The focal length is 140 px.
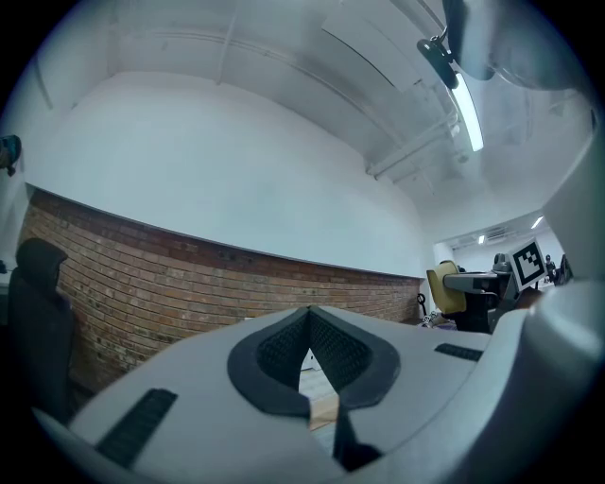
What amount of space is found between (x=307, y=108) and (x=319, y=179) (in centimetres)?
105.9

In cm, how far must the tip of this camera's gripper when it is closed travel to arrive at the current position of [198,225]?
87.8

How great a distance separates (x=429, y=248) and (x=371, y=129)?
268.9 centimetres

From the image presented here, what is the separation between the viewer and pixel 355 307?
1351mm

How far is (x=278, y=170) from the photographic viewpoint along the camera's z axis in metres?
1.10

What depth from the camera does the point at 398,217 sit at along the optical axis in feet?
6.94

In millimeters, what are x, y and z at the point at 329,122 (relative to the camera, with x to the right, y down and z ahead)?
(336, -1573, 1587)

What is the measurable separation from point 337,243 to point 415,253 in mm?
1997

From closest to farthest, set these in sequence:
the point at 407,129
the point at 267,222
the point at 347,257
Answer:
1. the point at 267,222
2. the point at 347,257
3. the point at 407,129

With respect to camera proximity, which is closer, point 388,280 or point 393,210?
point 388,280

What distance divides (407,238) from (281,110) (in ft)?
8.79

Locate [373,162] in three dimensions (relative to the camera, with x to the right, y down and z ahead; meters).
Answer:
(1.196, -1.333, 2.144)

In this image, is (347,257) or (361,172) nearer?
(347,257)

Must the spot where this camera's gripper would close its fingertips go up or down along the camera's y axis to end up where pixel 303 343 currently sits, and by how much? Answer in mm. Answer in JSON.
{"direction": "down", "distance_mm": 27}

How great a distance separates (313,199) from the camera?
3.978ft

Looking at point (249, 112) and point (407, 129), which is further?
point (407, 129)

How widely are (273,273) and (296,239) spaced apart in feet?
0.99

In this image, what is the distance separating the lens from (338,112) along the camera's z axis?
1458mm

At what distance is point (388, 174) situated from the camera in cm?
238.3

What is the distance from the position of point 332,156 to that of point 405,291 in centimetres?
232.4

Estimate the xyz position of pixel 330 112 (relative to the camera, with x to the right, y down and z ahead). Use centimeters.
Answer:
(33.3, -162.5, 146.3)

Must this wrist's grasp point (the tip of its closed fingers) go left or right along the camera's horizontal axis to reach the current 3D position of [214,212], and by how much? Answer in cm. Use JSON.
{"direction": "left", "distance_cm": 55.7}

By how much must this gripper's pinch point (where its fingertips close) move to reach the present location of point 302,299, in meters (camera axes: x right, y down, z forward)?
(-0.027, 0.423, 0.972)

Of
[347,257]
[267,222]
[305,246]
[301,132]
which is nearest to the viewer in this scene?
[267,222]

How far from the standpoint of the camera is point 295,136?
4.335ft

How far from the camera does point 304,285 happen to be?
1.13 m

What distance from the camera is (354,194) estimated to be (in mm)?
1578
